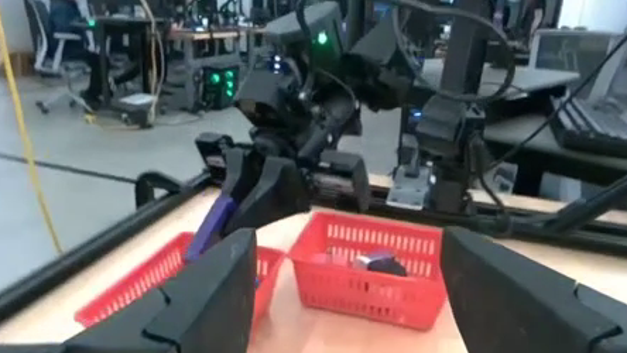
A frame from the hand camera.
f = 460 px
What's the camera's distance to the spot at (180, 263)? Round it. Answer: approximately 46 centimetres
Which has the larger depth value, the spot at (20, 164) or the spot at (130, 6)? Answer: the spot at (130, 6)
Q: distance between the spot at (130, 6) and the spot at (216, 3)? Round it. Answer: approximately 109 centimetres
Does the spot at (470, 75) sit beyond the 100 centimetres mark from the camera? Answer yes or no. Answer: no
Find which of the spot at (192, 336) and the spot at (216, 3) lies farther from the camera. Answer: the spot at (216, 3)
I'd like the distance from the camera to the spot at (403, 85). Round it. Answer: approximately 47 centimetres
